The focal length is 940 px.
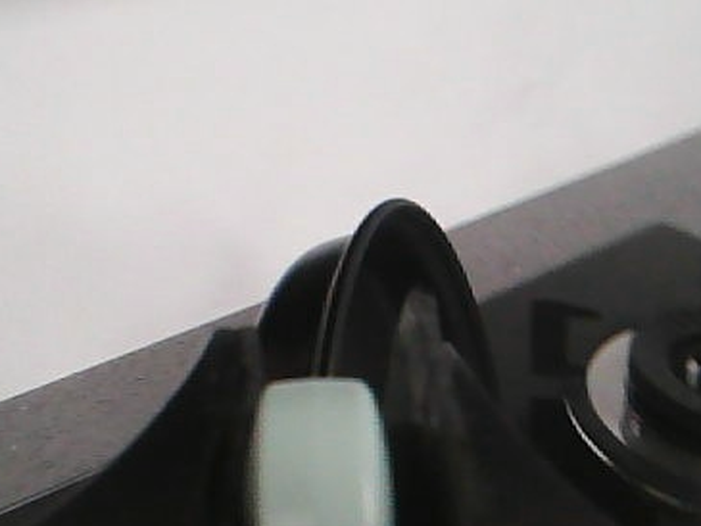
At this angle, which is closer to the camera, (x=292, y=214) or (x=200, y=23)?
(x=200, y=23)

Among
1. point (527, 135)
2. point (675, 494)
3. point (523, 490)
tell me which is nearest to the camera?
point (523, 490)

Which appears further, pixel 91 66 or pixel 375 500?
pixel 91 66

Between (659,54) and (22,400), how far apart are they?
0.582 m

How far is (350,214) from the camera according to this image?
2.251 ft

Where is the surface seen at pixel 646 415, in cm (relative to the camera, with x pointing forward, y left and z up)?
(52.1, -15.9, -8.2)

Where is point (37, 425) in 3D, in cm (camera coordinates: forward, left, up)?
(56.7, 18.5, -9.5)

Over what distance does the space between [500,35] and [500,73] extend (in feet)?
0.099

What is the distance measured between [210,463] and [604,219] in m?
0.705

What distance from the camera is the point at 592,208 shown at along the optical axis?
77.6cm

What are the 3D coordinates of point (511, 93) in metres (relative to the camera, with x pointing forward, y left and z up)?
(0.729, -0.126, 0.133)

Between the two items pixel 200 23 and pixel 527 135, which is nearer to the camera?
pixel 200 23

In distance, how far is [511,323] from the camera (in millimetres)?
634

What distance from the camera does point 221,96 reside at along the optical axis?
58.9 centimetres

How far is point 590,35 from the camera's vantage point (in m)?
0.752

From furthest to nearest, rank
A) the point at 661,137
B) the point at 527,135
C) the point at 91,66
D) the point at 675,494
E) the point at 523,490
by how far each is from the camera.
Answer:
the point at 661,137
the point at 527,135
the point at 91,66
the point at 675,494
the point at 523,490

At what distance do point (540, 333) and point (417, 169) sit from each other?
0.159 meters

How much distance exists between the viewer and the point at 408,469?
4.05 inches

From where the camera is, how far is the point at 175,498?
0.081 metres

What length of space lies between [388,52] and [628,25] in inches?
9.63

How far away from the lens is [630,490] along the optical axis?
0.492 m

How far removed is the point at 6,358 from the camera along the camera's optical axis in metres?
0.578

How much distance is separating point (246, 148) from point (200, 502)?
54.5 cm
